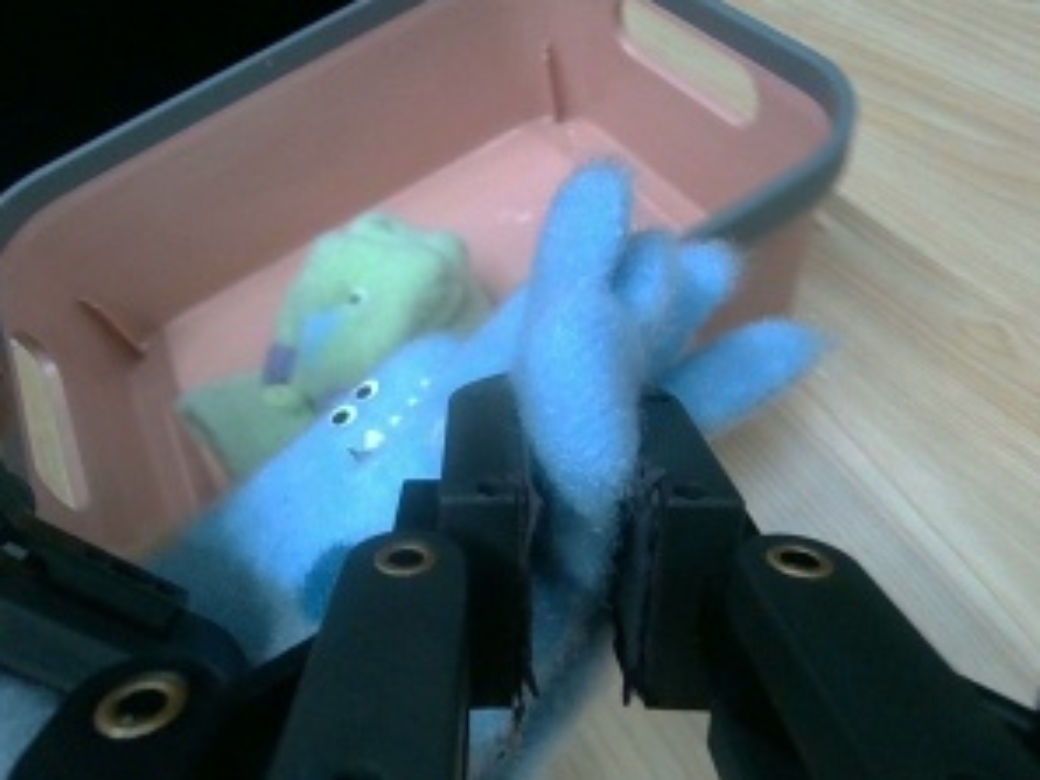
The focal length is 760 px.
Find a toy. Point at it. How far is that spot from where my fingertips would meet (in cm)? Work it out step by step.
Where the fingertips would meet: pixel (542, 452), depth ≈ 11.2 cm
Toy: pixel (383, 292), depth ≈ 26.1 cm
Ahead = object depth - fingertip depth = 26.1 - 11.2 = 14.9 cm
Right of the fingertips ≈ -4.3 cm
Down from the fingertips ≈ -4.6 cm
Total distance = sqrt(ahead^2 + right^2 + down^2) = sqrt(14.9^2 + (-4.3)^2 + (-4.6)^2) = 16.2 cm
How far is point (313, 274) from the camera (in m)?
0.279
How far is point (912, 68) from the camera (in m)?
0.342
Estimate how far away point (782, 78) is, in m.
0.239
